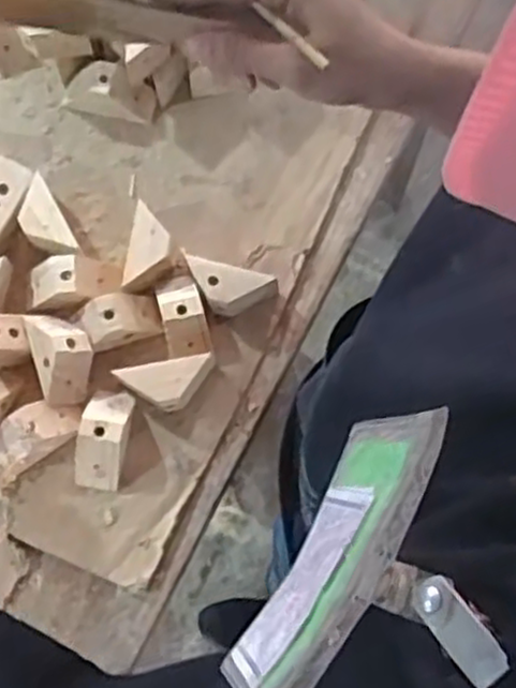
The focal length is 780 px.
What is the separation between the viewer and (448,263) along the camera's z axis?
320 mm

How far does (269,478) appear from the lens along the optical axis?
61.36 inches

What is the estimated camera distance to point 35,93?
0.774m

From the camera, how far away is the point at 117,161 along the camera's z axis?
0.763 m

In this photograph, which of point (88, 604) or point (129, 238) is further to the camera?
point (129, 238)

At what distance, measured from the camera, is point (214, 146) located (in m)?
0.773

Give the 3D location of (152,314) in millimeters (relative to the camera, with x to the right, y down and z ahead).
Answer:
(-94, -26, 716)

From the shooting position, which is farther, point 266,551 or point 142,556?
point 266,551

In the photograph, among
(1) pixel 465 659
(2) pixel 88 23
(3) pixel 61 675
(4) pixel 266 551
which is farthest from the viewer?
(4) pixel 266 551

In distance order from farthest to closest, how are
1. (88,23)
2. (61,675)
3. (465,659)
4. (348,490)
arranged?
(88,23) > (61,675) > (348,490) > (465,659)

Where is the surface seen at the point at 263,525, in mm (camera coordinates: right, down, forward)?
(10, 357, 1521)

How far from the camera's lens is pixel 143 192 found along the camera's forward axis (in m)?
0.753

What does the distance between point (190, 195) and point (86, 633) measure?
40.3cm

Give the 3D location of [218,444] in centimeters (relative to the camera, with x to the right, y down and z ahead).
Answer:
(-3.5, 8.8, 68.4)

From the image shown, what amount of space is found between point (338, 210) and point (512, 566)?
0.614 meters

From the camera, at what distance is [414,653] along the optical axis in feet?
0.567

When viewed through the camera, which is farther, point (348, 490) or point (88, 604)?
point (88, 604)

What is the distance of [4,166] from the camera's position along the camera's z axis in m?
0.718

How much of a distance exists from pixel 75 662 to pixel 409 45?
0.369 metres

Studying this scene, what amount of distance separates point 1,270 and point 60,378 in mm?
109

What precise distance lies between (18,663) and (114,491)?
0.289 meters

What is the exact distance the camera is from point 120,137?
2.517 ft

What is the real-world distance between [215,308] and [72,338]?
0.125 metres
